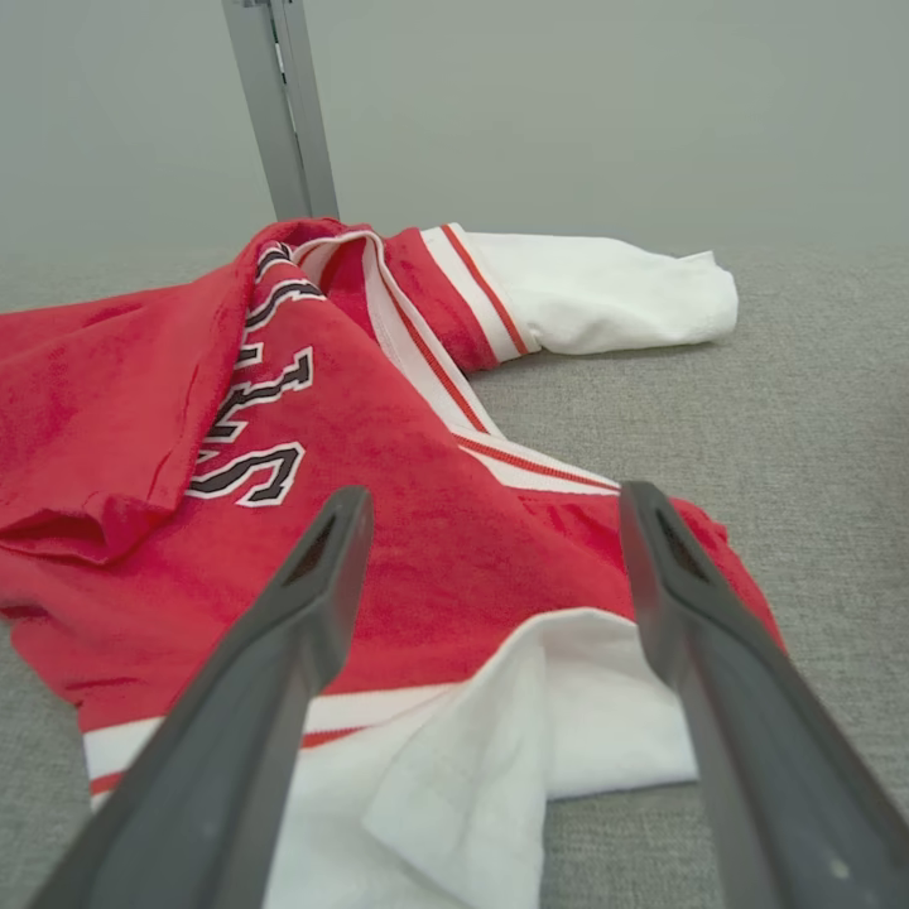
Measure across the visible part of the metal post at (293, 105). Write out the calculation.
True size ≈ 7.4 cm
Edge pixels: (248, 113), (318, 101)
Size in pixels = √((318 − 248)² + (113 − 101)²) = 71 px
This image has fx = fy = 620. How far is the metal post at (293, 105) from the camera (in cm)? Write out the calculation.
Distance = focal length × true size ÷ size in pixels = 620 × 7.4 ÷ 71 = 64.6 cm
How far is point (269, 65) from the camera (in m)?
0.590
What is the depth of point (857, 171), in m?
0.596
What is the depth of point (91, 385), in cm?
21.2
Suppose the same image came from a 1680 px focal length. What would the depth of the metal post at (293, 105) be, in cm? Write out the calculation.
Distance = focal length × true size ÷ size in pixels = 1680 × 7.4 ÷ 71 = 175.1 cm
